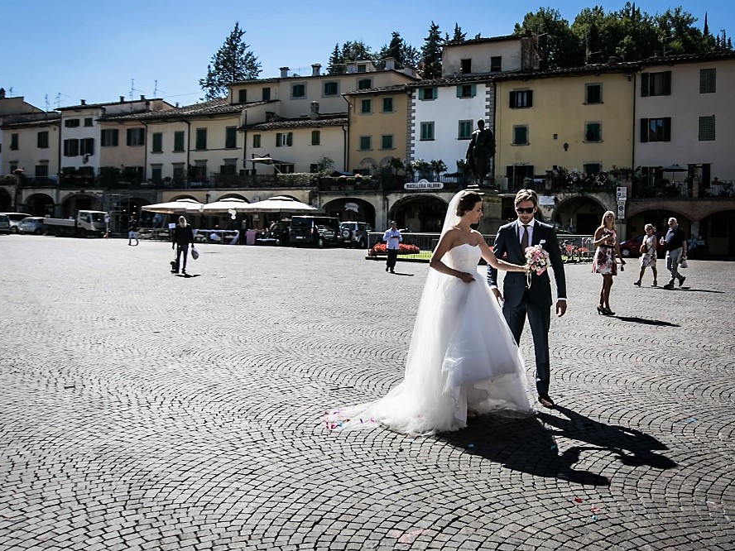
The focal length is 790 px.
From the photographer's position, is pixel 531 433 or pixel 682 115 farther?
pixel 682 115

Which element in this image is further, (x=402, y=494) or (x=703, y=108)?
(x=703, y=108)

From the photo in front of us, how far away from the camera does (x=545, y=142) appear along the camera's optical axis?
4863 centimetres

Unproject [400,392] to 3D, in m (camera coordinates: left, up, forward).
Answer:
(-0.26, -0.92, 6.18)

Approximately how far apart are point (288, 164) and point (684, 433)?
177 ft

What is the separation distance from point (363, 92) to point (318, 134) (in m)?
4.78

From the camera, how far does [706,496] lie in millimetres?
4439

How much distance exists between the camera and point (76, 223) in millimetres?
54893

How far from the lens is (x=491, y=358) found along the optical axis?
19.5 ft

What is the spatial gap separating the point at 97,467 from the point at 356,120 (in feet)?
172

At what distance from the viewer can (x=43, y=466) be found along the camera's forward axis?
4753mm

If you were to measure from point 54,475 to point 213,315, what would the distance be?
743cm

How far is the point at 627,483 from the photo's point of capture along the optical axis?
466 centimetres

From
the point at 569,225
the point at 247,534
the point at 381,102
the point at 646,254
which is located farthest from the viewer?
the point at 381,102

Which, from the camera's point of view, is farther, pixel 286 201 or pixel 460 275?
pixel 286 201

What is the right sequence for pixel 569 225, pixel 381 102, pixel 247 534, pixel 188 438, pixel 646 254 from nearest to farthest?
pixel 247 534, pixel 188 438, pixel 646 254, pixel 569 225, pixel 381 102

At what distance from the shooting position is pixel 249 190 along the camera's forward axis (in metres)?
56.4

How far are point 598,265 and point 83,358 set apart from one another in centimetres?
890

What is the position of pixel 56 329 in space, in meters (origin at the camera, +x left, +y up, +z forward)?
(4.05, -0.71, 10.21)

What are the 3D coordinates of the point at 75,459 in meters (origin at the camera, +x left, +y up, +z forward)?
(1.82, -1.15, 4.89)

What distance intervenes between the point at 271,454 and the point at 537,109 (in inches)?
1824

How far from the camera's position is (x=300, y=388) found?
700 centimetres

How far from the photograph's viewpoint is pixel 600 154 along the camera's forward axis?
47116 mm
